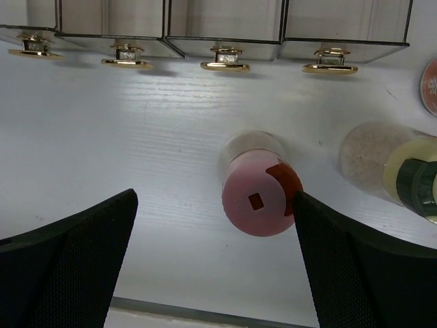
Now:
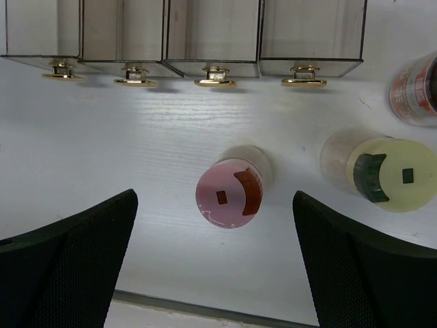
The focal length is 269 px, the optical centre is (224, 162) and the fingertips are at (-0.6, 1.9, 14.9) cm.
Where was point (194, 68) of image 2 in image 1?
[199, 48]
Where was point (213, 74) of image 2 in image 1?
[223, 55]
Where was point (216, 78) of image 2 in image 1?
[226, 61]
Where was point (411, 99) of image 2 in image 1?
out of view
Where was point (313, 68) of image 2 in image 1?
[342, 52]
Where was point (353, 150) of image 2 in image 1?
[392, 151]
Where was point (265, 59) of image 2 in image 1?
[291, 40]
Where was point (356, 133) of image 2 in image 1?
[385, 128]
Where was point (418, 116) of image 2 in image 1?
out of view
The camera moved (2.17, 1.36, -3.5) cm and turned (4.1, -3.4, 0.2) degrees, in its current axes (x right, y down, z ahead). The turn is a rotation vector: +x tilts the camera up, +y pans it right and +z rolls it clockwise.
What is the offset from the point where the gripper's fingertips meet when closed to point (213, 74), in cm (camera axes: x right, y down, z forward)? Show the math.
Same point in image 1: (223, 55)
Lens distortion: small
With the camera's turn undone = (223, 55) rotated by (-4.1, 3.4, -0.2) degrees = (238, 77)
Shift in x = 238 - 213 = 25 px
Pixels from centre = 238 - 224 = 14 px
Depth = (focal length * move right - pixels from centre * move ahead) / shift = (269 * 2.17 - 14 * (-3.5)) / 25 = (583.73 - (-49)) / 25 = 632.73 / 25 = 25.3 cm
Right of the camera = (x - centre x) * depth / focal length = (213 - 224) * 25.3 / 269 = -1.0 cm
Down from the camera = (y - centre y) * depth / focal length = (74 - 162) * 25.3 / 269 = -8.3 cm
Offset = (right, down, depth) - fingertips = (-1.0, -8.3, 25.3) - (-0.6, 1.9, 14.9) = (-0.4, -10.2, 10.4) cm
If I closed now, would that point be between the fingertips? no
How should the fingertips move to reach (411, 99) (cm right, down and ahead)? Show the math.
Same point in image 1: out of view, so can't triangulate
Depth by eye ~ 21.5 cm
Right of the camera ~ 15.2 cm
Down from the camera ~ -5.1 cm
Offset = (right, down, depth) - fingertips = (15.2, -5.1, 21.5) - (-0.6, 1.9, 14.9) = (15.8, -7.0, 6.6) cm
If I closed now, would that point be between the fingertips? no
